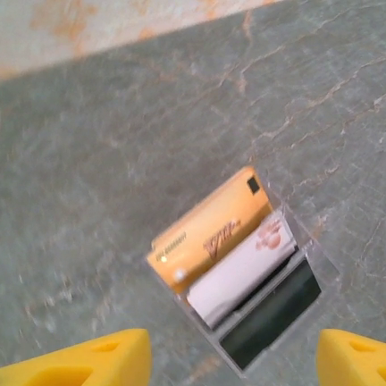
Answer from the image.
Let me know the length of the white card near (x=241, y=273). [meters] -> In the real world, the longest dimension of the white card near (x=241, y=273) is about 0.088 m.
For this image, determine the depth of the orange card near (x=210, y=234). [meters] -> The camera sees the orange card near (x=210, y=234) at a depth of 0.242 m.
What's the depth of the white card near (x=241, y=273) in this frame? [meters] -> The white card near (x=241, y=273) has a depth from the camera of 0.245 m.
